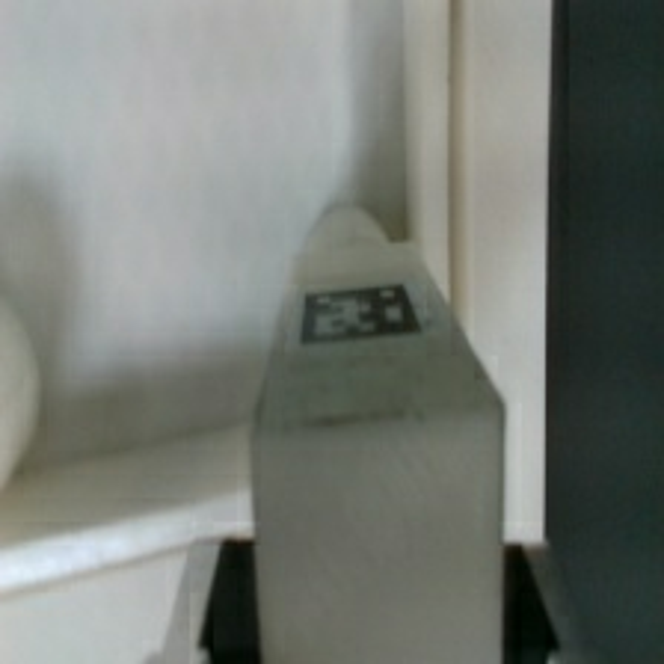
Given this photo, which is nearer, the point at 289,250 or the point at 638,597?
the point at 289,250

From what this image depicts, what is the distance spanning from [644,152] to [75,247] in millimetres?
171

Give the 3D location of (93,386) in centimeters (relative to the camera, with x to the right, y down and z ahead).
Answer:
(-7.5, 1.1, 14.6)

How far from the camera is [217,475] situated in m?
0.132

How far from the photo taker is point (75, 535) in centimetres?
12.7

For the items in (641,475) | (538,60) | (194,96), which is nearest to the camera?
(538,60)

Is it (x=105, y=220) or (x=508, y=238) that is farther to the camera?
(x=105, y=220)

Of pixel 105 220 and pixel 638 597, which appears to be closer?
pixel 105 220

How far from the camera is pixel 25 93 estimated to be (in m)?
0.130

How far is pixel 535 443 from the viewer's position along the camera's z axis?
127 mm

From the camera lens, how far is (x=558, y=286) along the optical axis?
0.148 meters

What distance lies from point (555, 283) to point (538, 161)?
44 mm

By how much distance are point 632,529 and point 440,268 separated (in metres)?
0.104

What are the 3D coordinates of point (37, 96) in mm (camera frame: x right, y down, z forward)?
(-83, -36, 131)

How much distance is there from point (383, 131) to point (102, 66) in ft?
0.259

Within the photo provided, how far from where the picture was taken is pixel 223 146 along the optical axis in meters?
0.135

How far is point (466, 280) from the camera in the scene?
11.8 centimetres

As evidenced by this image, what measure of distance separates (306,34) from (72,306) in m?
0.083

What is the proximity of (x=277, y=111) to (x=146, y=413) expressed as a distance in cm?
6.7

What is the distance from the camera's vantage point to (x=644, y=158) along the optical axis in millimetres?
142

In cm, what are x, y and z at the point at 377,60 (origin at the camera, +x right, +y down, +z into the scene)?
(1.2, -4.2, 13.2)

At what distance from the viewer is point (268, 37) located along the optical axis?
13.0cm

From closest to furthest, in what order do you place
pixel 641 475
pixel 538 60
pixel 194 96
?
pixel 538 60 → pixel 194 96 → pixel 641 475
